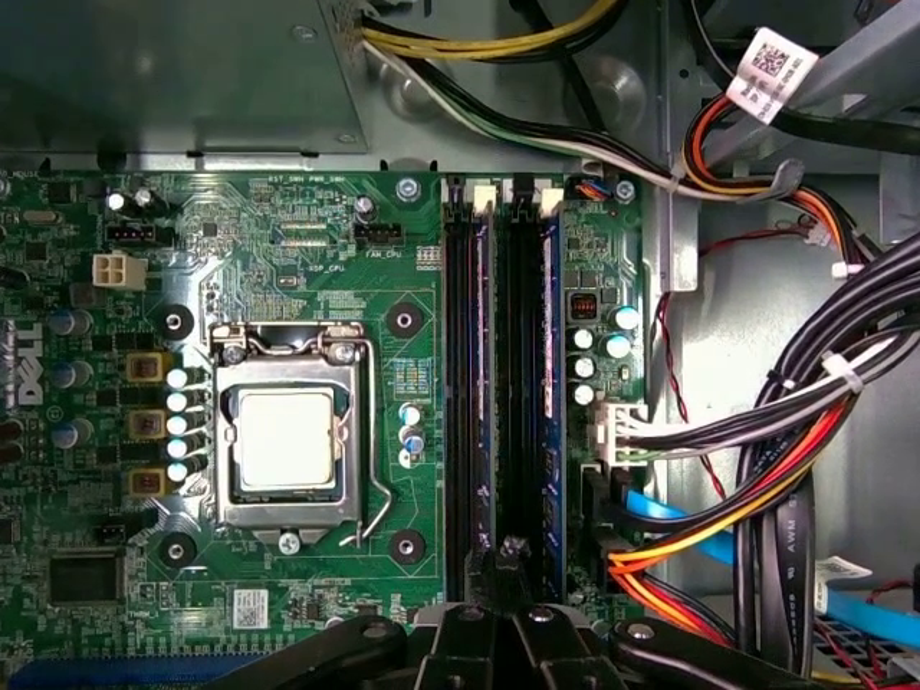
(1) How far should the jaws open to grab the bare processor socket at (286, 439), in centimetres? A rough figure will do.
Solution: 5 centimetres.
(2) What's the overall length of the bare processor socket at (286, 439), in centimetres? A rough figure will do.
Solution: 7 centimetres.
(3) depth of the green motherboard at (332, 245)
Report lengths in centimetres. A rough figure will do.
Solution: 19 centimetres.
